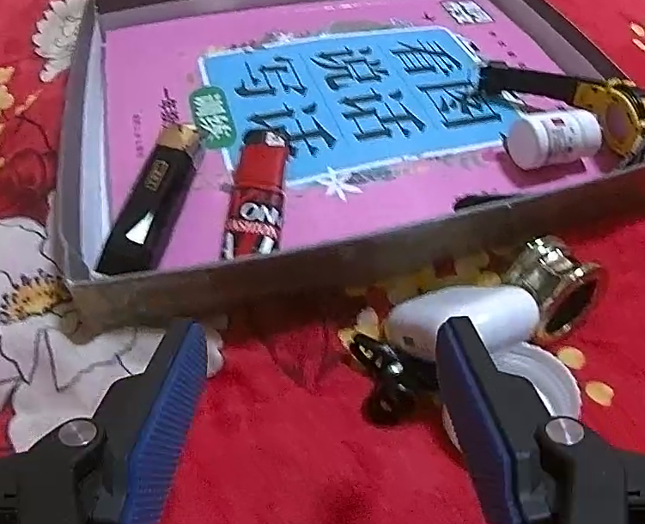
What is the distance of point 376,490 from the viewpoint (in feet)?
0.552

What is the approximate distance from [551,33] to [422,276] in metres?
0.214

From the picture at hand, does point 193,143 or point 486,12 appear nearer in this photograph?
point 193,143

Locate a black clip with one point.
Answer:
(386,369)

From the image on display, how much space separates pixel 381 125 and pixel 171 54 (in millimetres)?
137

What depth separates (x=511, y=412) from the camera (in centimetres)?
8.4

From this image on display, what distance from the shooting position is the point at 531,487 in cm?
7.0

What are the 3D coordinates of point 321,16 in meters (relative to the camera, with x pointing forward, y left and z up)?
(0.325, 0.001, 0.163)

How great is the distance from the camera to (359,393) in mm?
195

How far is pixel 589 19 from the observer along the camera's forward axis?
14.63 inches

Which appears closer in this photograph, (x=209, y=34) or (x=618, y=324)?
(x=618, y=324)

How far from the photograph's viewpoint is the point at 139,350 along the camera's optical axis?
0.185 meters

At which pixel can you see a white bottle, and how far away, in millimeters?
(553, 137), 233 millimeters

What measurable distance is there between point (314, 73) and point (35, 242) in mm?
177

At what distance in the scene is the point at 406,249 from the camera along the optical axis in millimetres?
205

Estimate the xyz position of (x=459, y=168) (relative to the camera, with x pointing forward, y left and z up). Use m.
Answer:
(0.251, -0.068, 0.045)

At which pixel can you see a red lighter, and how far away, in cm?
[256, 204], 21.6 cm

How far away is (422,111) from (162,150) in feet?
0.461

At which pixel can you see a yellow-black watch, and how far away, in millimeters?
(623, 116), 242 millimeters

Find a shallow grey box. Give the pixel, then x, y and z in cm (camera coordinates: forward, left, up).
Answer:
(244, 270), at (18.2, 2.7, -0.3)

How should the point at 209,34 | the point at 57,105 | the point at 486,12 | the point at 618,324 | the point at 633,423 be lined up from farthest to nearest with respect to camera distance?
1. the point at 486,12
2. the point at 209,34
3. the point at 57,105
4. the point at 618,324
5. the point at 633,423

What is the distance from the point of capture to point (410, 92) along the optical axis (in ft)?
0.924

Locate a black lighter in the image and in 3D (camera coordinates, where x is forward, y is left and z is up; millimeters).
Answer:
(151,202), at (199, 67, 22)
